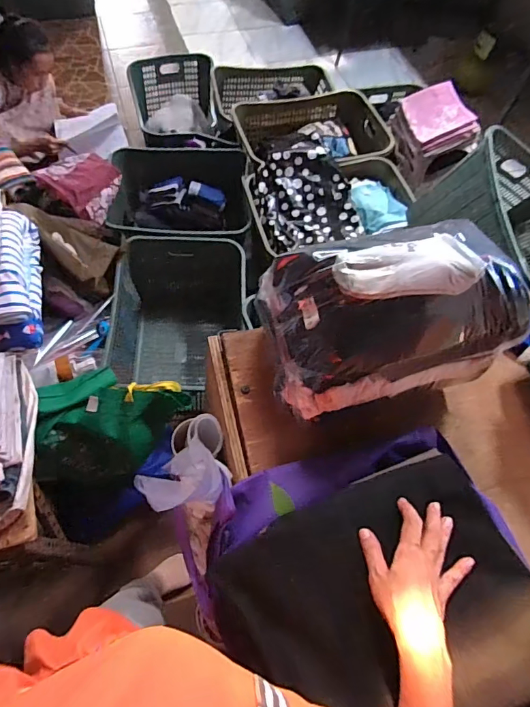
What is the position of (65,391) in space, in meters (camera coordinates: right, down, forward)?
(-0.507, 0.095, 1.057)

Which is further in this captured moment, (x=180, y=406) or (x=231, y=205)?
(x=231, y=205)

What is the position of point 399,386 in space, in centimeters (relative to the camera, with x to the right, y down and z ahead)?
(17.4, 4.3, 62.2)

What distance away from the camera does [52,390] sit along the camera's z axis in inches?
40.64

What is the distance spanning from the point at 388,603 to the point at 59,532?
75.8cm

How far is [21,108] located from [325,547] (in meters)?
2.083

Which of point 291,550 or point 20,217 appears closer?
point 291,550

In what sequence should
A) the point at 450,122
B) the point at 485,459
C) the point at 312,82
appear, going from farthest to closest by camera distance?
1. the point at 312,82
2. the point at 450,122
3. the point at 485,459

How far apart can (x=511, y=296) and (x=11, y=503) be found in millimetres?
805

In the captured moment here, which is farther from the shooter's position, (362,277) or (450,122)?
(450,122)

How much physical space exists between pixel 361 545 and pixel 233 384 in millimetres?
318

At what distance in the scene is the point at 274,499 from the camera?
632 millimetres

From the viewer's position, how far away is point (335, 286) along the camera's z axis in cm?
57.3

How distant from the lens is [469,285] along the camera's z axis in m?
0.571

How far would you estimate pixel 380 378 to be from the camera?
0.605 meters

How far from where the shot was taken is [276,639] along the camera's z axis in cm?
48.0

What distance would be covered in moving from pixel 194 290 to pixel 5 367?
887 mm

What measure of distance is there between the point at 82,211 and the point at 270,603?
4.164ft

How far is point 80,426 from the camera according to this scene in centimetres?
107.9

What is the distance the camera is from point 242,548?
528 millimetres

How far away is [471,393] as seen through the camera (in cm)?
79.0

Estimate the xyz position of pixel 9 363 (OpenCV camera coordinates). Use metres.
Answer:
(-0.502, 0.019, 0.802)

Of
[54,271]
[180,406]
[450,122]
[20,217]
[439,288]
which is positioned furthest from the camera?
[450,122]
